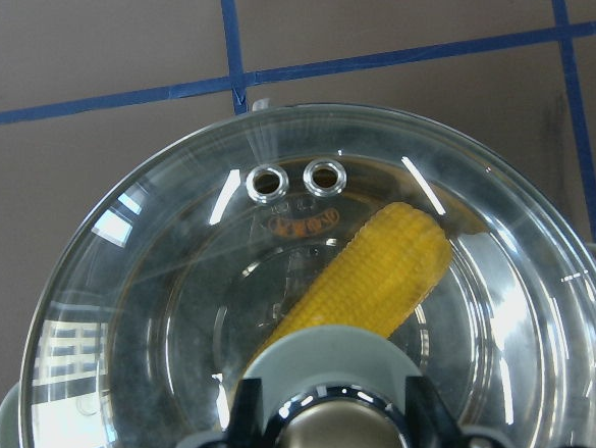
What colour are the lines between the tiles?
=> The lines between the tiles are blue.
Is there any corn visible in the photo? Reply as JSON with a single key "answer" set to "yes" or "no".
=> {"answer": "yes"}
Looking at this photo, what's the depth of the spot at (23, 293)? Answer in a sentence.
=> The distance from the camera to the spot at (23, 293) is 33.9 cm.
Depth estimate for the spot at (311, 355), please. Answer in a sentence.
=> The camera is separated from the spot at (311, 355) by 15.8 cm.
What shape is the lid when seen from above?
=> Round, like a circle
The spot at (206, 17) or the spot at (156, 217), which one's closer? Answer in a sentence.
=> Of the spot at (156, 217) and the spot at (206, 17), the camera is closer to the spot at (156, 217).
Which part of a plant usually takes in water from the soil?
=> The roots usually take in water from the soil.
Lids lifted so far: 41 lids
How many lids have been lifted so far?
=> So far, 41 lids have been lifted.
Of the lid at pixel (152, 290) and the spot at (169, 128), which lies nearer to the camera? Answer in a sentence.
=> Of the spot at (169, 128) and the lid at pixel (152, 290), the one nearer the lens is the lid at pixel (152, 290).
